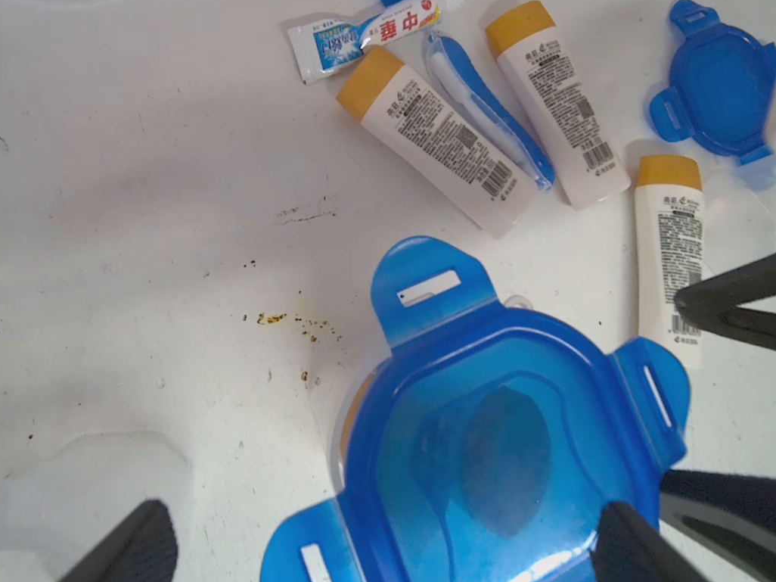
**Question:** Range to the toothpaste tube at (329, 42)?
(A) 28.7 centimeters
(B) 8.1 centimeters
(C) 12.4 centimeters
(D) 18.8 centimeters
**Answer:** (A) 28.7 centimeters

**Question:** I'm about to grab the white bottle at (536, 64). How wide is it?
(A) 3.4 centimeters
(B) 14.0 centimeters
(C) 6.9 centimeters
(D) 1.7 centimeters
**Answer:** (A) 3.4 centimeters

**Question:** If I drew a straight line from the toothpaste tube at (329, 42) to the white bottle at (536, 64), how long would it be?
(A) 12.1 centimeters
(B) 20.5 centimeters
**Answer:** (A) 12.1 centimeters

